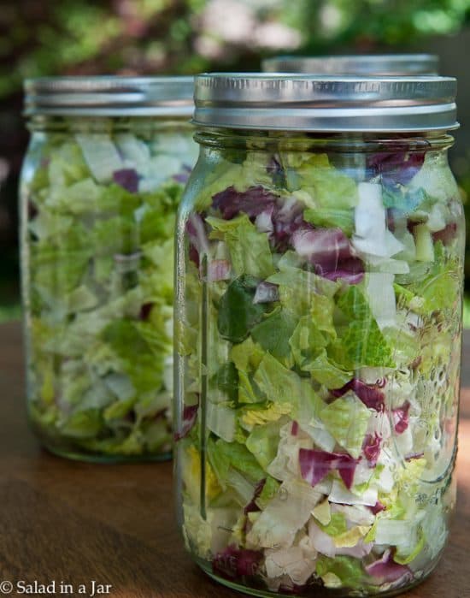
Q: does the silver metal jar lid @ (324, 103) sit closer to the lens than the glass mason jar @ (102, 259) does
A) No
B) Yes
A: B)
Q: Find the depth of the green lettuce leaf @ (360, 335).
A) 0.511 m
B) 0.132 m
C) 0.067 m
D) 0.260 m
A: A)
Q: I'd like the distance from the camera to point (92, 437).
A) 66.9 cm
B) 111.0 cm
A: A)
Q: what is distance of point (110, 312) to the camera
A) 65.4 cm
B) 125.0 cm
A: A)
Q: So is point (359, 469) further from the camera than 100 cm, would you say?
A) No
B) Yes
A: A)
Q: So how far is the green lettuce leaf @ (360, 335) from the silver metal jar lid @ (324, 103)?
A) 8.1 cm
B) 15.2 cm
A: A)
